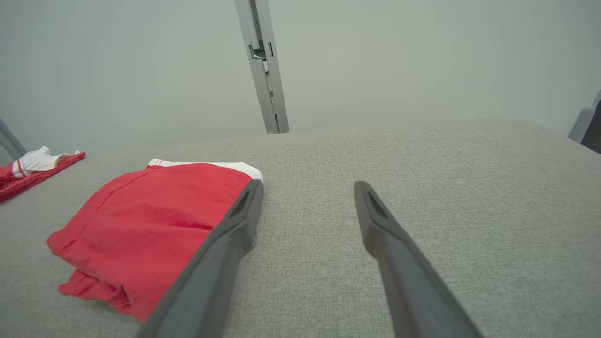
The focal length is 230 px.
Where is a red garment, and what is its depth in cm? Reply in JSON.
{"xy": [130, 240], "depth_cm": 16.9}
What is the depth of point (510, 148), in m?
0.31
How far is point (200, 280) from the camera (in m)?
0.06
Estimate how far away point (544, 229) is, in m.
0.20
